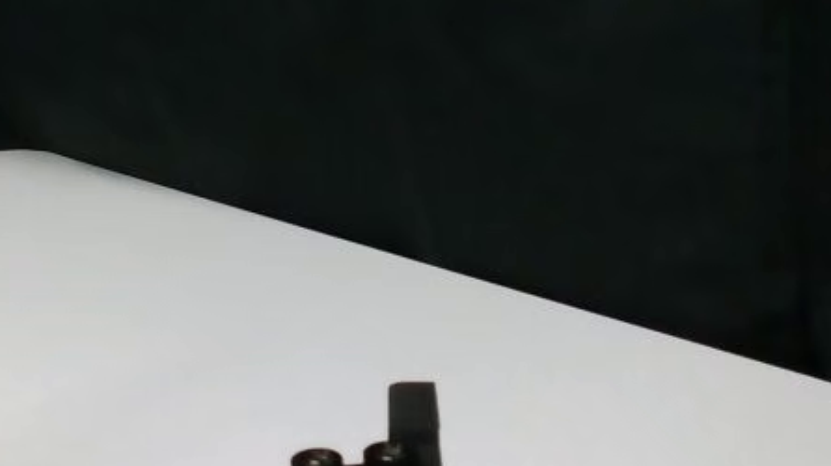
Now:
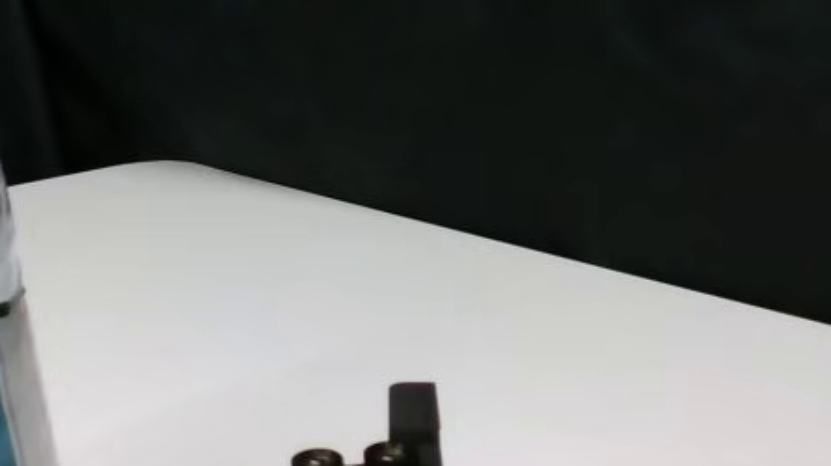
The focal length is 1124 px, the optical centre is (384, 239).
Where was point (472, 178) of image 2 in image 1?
[313, 177]
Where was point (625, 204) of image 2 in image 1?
[453, 206]
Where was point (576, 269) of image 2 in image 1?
[411, 268]
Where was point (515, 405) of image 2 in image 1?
[330, 414]
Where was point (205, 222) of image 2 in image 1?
[53, 219]
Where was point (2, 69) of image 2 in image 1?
out of view
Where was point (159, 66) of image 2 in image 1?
[6, 56]
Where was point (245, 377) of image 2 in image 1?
[70, 389]
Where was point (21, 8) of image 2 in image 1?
out of view
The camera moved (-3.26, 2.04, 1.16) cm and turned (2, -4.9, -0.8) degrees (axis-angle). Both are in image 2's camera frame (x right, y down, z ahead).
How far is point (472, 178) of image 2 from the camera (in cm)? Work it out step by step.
In image 1: (313, 177)
Lens distortion: small
Without the rotation = (313, 177) rotated by (-2, 4.9, 0.8) degrees = (410, 216)
Shift in x = 410 - 472 = -62 px
Pixels from centre = 410 - 384 = 26 px
Depth = (focal length × move right - pixels from centre × move ahead) / shift = (1124 × (-3.26) - 26 × 1.16) / (-62) = (-3664.24 - 30.16) / (-62) = -3694.4 / (-62) = 59.6 cm
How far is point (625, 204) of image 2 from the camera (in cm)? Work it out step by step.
In image 1: (453, 206)
Lens distortion: small
Without the rotation = (453, 206) rotated by (-2, 4.9, 0.8) degrees = (550, 247)
Shift in x = 550 - 625 = -75 px
Pixels from centre = 550 - 384 = 166 px
Depth = (focal length × move right - pixels from centre × move ahead) / shift = (1124 × (-3.26) - 166 × 1.16) / (-75) = (-3664.24 - 192.56) / (-75) = -3856.8 / (-75) = 51.4 cm
